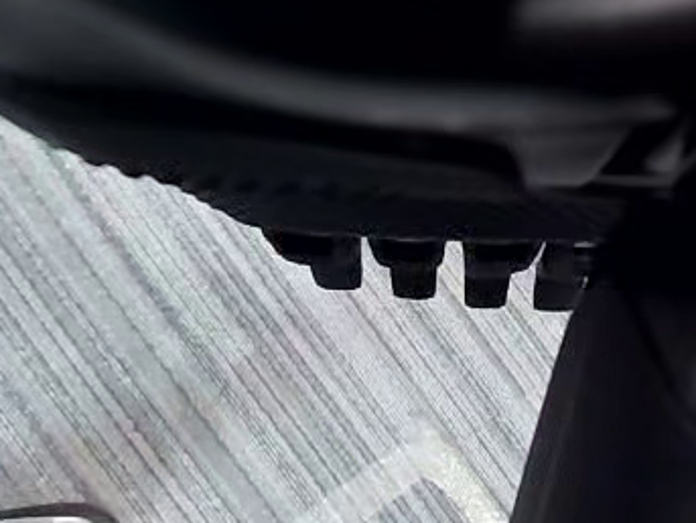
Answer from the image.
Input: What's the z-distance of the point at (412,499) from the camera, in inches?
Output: 21.0 in.
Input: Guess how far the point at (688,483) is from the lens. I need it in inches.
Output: 1.6 in.
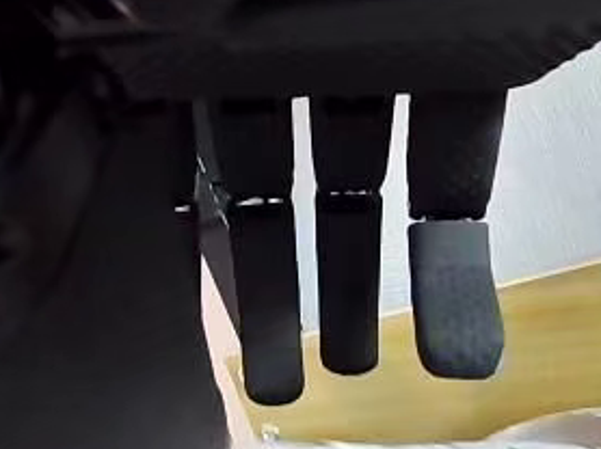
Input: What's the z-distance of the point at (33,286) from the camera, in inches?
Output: 2.0 in.
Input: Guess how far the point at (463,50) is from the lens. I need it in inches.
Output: 2.6 in.
